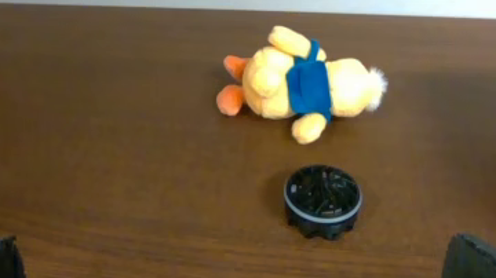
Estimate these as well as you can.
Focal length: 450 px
claw tip to the small black round disc located at column 321, row 190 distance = 8.7 inches
